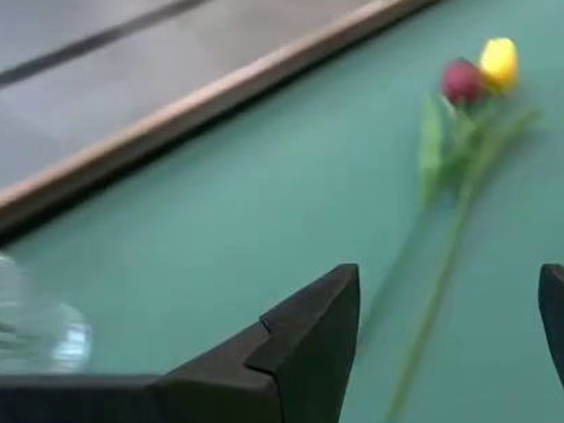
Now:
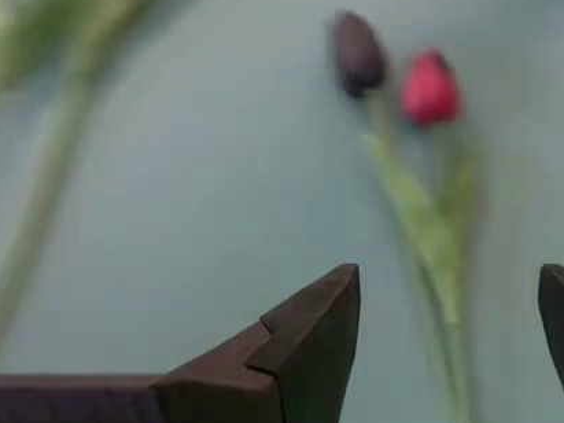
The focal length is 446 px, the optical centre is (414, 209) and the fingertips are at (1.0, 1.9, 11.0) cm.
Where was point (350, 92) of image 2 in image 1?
out of view
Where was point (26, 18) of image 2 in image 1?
[446, 164]
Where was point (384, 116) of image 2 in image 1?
out of view
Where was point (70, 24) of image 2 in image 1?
[464, 166]
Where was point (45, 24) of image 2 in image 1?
[454, 167]
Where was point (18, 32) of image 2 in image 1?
[441, 171]
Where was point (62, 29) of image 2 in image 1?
[461, 170]
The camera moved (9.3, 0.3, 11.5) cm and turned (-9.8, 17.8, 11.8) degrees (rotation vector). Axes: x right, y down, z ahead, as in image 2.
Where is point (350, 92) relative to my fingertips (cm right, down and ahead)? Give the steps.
Match in image 1: out of view, so can't triangulate
Depth ≈ 25.7 cm
Right of the camera = (x - centre x) × depth / focal length = (350 - 414) × 25.7 / 446 = -3.7 cm
Down from the camera = (y - centre y) × depth / focal length = (92 - 209) × 25.7 / 446 = -6.7 cm
From the fingertips = (right, down, depth) - fingertips = (-3.7, -6.7, 25.7) - (1.0, 1.9, 11.0) = (-4.7, -8.6, 14.7) cm
Is that point where the fingertips would close? no
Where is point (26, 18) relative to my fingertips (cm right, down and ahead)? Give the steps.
Match in image 1: (446, 164)
Lens distortion: small
Without the rotation = (446, 164) rotated by (9.8, -17.8, -11.8) degrees = (286, 91)
Shift in x = 286 - 26 = 260 px
Pixels from centre = 286 - 414 = -128 px
Depth = (focal length × move right - pixels from centre × move ahead) / shift = (446 × 9.3 - (-128) × 11.5) / 260 = (4147.8 - (-1472)) / 260 = 5619.8 / 260 = 21.6 cm
Right of the camera ≈ -19.0 cm
Down from the camera ≈ -9.4 cm
From the fingertips = (right, down, depth) - fingertips = (-19.0, -9.4, 21.6) - (1.0, 1.9, 11.0) = (-20.0, -11.3, 10.6) cm
Is that point where the fingertips would close? no
